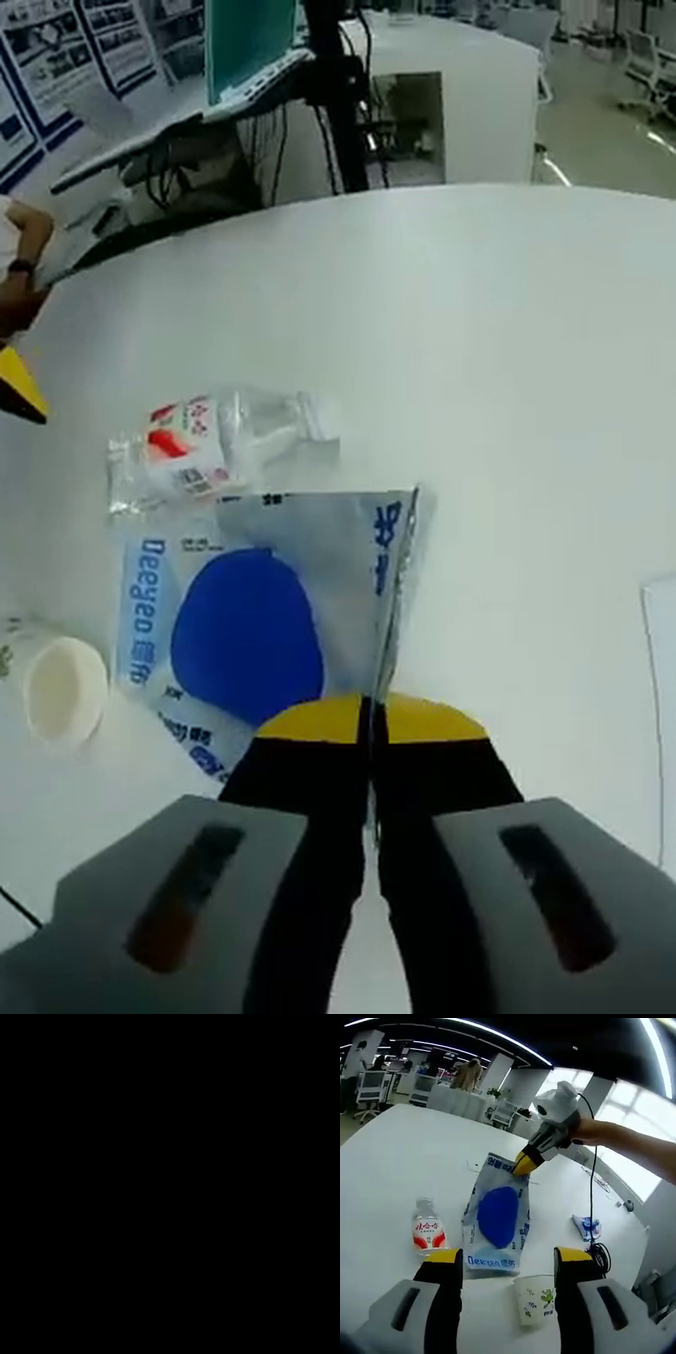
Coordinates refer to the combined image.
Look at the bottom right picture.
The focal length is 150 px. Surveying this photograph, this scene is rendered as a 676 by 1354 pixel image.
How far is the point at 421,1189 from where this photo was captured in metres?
0.286

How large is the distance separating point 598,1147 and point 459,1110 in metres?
2.476

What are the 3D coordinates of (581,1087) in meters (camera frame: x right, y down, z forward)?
(1.763, -2.381, 2.633)

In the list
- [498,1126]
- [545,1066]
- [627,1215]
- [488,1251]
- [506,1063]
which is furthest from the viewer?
[506,1063]

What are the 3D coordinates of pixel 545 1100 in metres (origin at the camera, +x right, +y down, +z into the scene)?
(0.063, -0.145, 0.214)

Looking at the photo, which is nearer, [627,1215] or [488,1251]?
[488,1251]

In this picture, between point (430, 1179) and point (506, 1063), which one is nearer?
point (430, 1179)

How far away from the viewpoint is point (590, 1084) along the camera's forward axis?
2.338 m

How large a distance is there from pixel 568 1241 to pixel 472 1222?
29.4 cm

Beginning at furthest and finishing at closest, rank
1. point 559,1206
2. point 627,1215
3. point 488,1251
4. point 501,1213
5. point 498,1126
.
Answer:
1. point 498,1126
2. point 627,1215
3. point 559,1206
4. point 501,1213
5. point 488,1251

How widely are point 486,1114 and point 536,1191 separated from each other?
3082mm

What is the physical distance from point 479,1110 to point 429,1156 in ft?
2.555

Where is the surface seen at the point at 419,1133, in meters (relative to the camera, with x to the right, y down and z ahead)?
(-0.339, -0.201, 0.464)

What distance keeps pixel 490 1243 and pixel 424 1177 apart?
22.5 cm

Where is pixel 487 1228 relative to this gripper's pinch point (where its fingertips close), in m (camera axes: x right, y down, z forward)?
(-0.033, 0.023, 0.117)

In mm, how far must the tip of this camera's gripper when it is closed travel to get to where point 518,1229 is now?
152

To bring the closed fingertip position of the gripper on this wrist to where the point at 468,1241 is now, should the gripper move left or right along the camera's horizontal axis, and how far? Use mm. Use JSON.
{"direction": "left", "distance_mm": 62}

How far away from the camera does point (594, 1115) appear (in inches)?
91.75

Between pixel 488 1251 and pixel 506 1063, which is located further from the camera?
pixel 506 1063

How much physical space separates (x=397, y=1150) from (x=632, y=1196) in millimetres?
2622

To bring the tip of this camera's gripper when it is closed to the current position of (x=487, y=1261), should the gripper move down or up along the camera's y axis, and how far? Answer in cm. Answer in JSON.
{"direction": "down", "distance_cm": 7.5}

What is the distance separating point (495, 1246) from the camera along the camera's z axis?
24.0cm

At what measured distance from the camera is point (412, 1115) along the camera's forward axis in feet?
1.837

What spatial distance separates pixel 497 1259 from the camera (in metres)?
0.231

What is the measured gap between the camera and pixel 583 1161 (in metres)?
2.473

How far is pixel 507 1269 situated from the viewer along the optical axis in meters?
0.227

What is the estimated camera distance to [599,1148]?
229.9 cm
